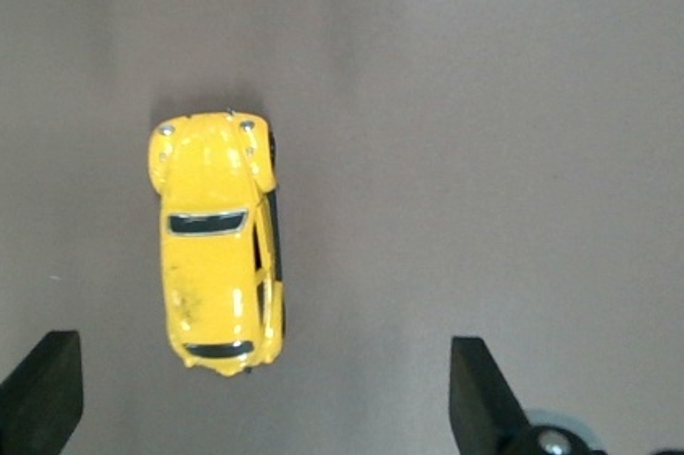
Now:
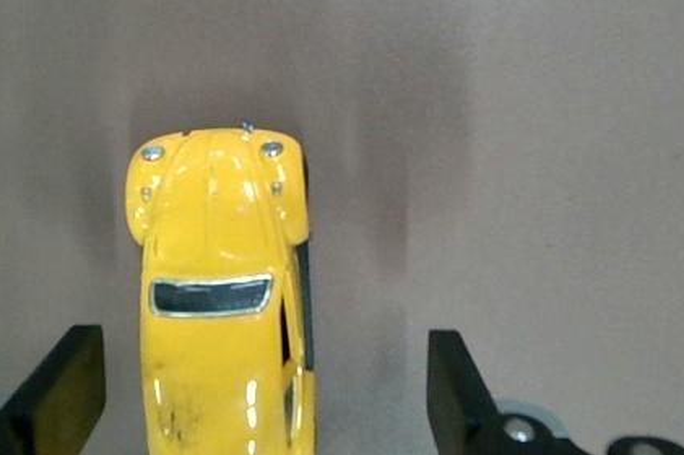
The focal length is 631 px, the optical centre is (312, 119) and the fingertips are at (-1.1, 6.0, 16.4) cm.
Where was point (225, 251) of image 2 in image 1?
[215, 193]
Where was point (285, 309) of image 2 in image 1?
[256, 232]
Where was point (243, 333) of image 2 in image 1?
[228, 246]
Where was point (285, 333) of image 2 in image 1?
[257, 248]
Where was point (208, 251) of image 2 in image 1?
[204, 194]
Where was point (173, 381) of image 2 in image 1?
[183, 277]
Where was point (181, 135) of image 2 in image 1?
[185, 117]
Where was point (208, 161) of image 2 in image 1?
[204, 135]
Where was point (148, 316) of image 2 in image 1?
[166, 236]
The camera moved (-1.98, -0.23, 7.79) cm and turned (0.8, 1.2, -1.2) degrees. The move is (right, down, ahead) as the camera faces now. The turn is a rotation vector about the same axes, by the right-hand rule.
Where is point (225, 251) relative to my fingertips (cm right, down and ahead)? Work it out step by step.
In image 1: (215, 193)
Lens distortion: small
Corrected for the turn = (215, 193) rotated by (-0.8, -1.2, 1.2) degrees = (200, 200)
Disparity in y = 200 − 251 = -51 px
Pixels from centre = 200 − 119 = 81 px
Depth = (focal length × move down − pixels from centre × move ahead) / disparity = (631 × (-0.23) − 81 × 7.79) / (-51) = (-145.13 − 630.99) / (-51) = -776.12 / (-51) = 15.2 cm
Right of the camera = (x − centre x) × depth / focal length = (225 − 312) × 15.2 / 631 = -2.1 cm
Down from the camera = (y − centre y) × depth / focal length = (251 − 119) × 15.2 / 631 = 3.2 cm
Offset = (right, down, depth) − fingertips = (-2.1, 3.2, 15.2) − (-1.1, 6.0, 16.4) = (-1.0, -2.8, -1.2) cm
Between the fingers? no
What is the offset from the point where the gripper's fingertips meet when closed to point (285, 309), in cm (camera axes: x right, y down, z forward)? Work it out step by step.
In image 1: (256, 232)
Lens distortion: small
Corrected for the turn = (256, 232) rotated by (-0.8, -1.2, 1.2) degrees = (240, 240)
Disparity in y = 240 − 309 = -69 px
Pixels from centre = 240 − 119 = 121 px
Depth = (focal length × move down − pixels from centre × move ahead) / disparity = (631 × (-0.23) − 121 × 7.79) / (-69) = (-145.13 − 942.59) / (-69) = -1087.72 / (-69) = 15.8 cm
Right of the camera = (x − centre x) × depth / focal length = (285 − 312) × 15.8 / 631 = -0.7 cm
Down from the camera = (y − centre y) × depth / focal length = (309 − 119) × 15.8 / 631 = 4.8 cm
Offset = (right, down, depth) − fingertips = (-0.7, 4.8, 15.8) − (-1.1, 6.0, 16.4) = (0.4, -1.2, -0.6) cm
Between the fingers? maybe
